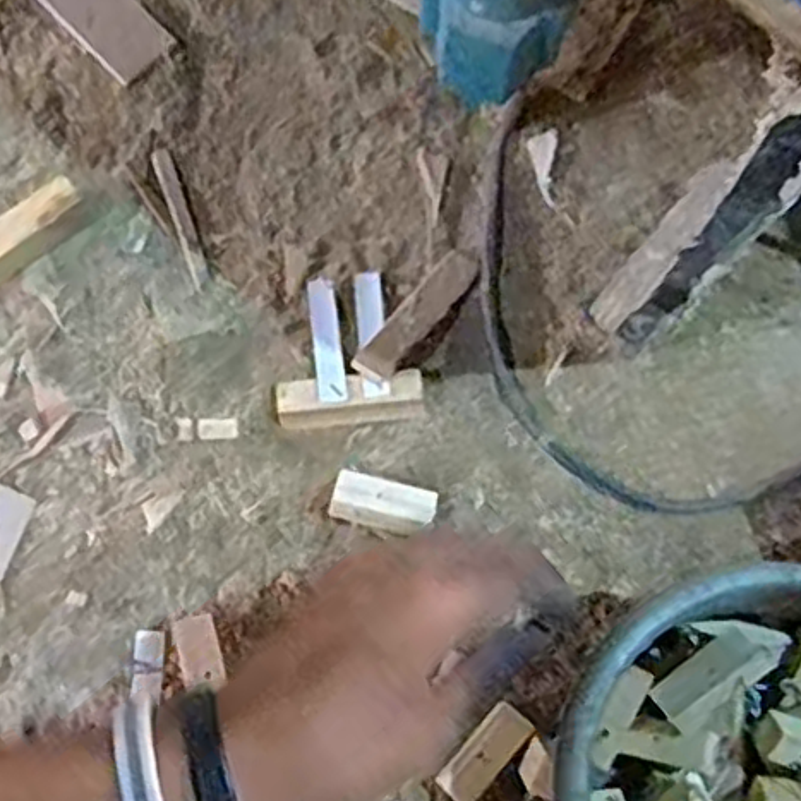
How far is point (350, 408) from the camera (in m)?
0.51
